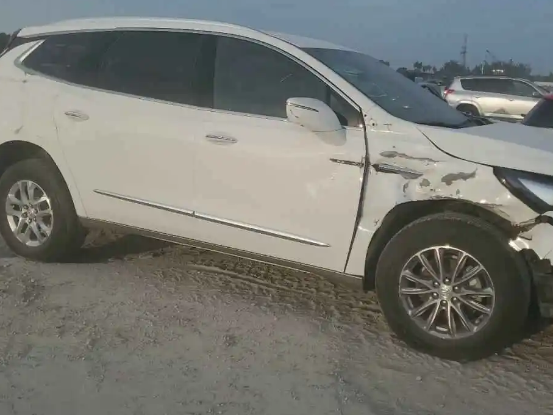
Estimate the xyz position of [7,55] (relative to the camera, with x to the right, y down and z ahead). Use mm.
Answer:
(-2179, -1230, 5279)

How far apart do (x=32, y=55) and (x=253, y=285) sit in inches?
99.3

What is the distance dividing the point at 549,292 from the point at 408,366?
2.86 ft

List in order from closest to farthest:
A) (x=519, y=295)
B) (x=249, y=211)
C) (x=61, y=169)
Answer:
(x=519, y=295) → (x=249, y=211) → (x=61, y=169)

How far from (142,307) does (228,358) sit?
3.13 ft

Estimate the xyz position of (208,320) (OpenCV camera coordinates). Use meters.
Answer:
(-0.44, 0.73, 4.16)

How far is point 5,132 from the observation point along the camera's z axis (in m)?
5.05

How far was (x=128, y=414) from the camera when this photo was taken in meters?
3.09

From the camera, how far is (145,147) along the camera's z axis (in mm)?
4464

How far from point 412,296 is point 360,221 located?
1.76ft

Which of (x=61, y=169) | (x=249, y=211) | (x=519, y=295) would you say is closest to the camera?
(x=519, y=295)

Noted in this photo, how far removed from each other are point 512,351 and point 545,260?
0.77 metres

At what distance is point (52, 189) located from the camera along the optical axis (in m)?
4.91

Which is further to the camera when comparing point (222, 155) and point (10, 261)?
point (10, 261)

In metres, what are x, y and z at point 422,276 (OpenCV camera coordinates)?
(0.84, 0.40, 3.67)

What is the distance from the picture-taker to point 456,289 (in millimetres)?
3557

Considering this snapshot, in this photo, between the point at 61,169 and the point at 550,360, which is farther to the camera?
the point at 61,169

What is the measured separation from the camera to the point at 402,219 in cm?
376

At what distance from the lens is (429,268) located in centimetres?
360

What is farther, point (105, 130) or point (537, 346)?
point (105, 130)

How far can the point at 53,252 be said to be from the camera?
16.5ft

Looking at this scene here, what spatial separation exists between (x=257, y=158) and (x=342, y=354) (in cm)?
132

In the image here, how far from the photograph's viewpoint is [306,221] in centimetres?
396
